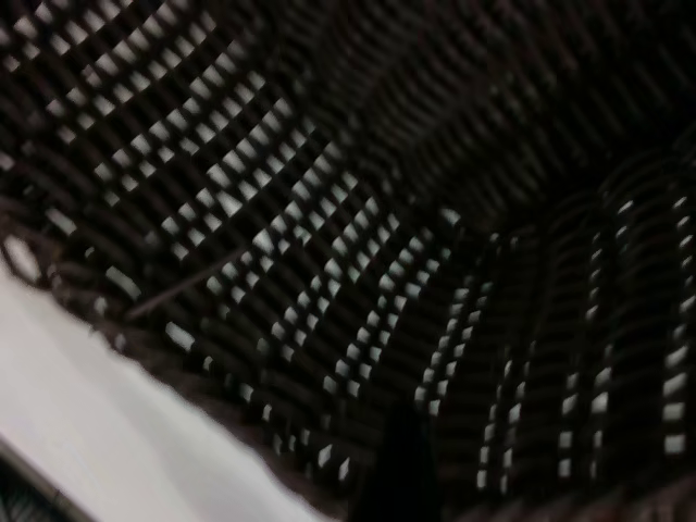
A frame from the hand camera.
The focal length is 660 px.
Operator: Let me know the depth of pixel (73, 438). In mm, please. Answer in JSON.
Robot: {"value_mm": 682}
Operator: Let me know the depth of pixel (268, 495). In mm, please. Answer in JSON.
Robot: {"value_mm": 497}
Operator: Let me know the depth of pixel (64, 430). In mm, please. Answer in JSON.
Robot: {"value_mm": 679}
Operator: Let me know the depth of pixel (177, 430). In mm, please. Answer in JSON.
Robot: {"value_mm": 514}
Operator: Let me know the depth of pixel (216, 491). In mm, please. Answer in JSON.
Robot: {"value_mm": 552}
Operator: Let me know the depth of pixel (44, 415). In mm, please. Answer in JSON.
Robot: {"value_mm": 691}
